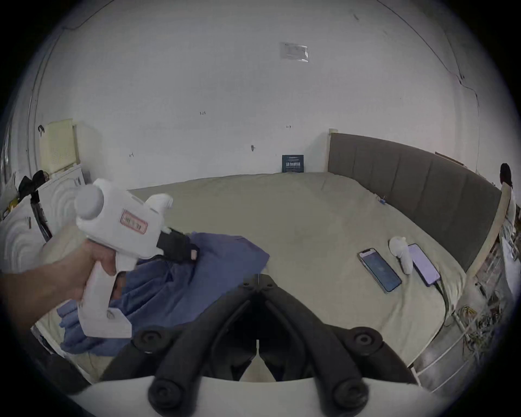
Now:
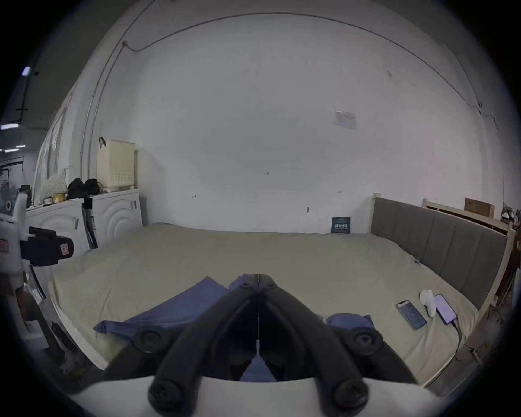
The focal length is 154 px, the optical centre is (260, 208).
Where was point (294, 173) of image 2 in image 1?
[233, 109]
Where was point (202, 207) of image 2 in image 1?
[140, 163]
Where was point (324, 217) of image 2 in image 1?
[273, 156]
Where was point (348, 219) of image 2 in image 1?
[301, 157]
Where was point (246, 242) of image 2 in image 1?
[181, 191]
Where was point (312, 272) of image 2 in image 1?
[246, 214]
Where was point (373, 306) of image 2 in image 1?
[323, 256]
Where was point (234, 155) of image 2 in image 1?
[166, 101]
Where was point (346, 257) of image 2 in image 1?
[293, 195]
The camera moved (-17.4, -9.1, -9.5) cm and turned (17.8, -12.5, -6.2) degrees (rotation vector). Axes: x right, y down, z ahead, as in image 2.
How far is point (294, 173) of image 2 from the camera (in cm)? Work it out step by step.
In image 1: (233, 109)
Lens distortion: too large to triangulate
Depth ≈ 117.6 cm
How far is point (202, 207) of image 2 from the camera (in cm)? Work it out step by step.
In image 1: (140, 163)
Lens distortion: too large to triangulate
Depth ≈ 128.4 cm
